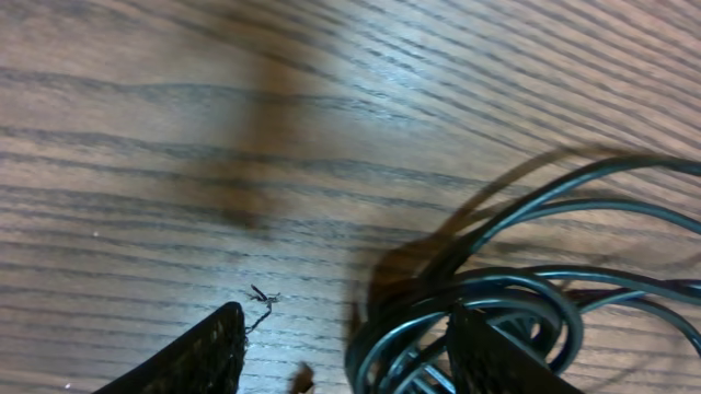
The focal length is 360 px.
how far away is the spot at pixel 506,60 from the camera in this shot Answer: 11.2 centimetres
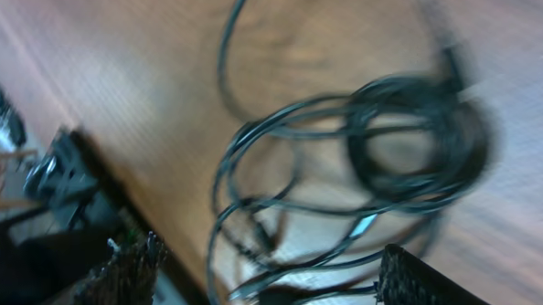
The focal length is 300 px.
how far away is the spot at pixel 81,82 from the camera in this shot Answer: 32.0 centimetres
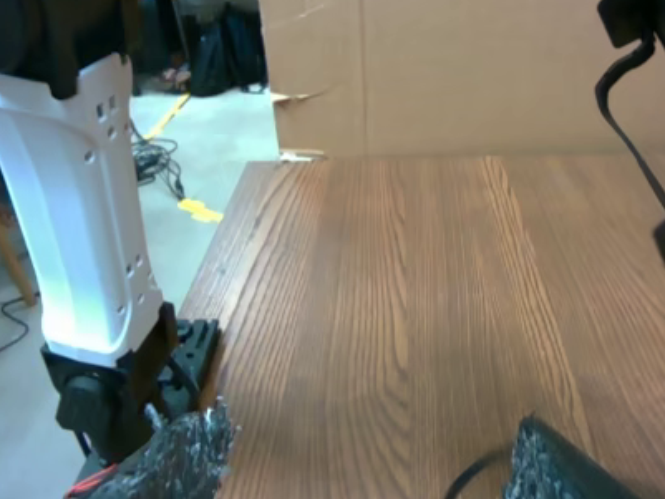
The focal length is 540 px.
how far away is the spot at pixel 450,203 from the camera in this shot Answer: 77.9 centimetres
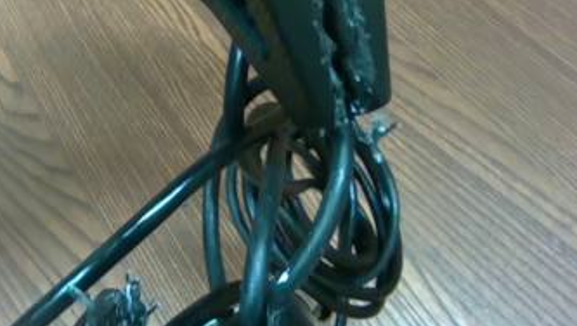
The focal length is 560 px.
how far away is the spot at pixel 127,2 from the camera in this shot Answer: 49.2 centimetres
